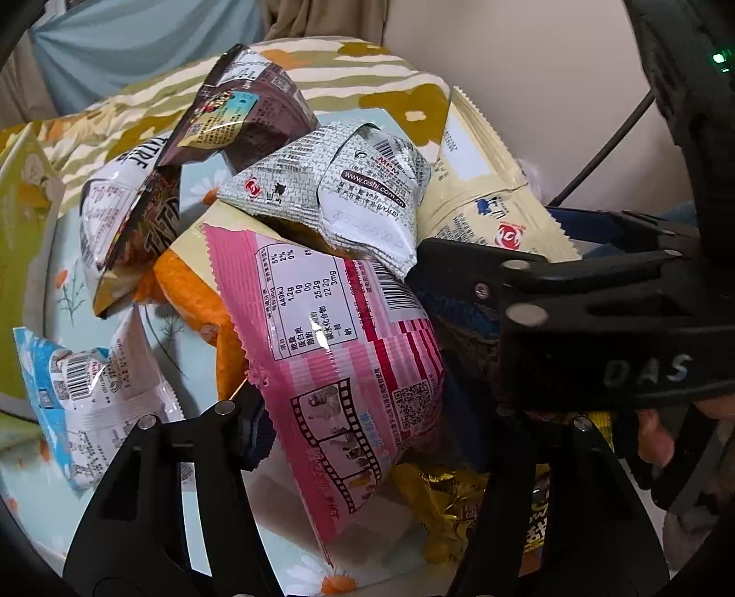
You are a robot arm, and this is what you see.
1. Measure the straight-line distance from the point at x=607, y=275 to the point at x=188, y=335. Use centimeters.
20.6
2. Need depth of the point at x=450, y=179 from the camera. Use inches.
4.1
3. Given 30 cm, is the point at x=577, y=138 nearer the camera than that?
no
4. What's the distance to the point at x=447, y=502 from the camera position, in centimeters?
8.9
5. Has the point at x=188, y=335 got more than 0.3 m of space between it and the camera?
no
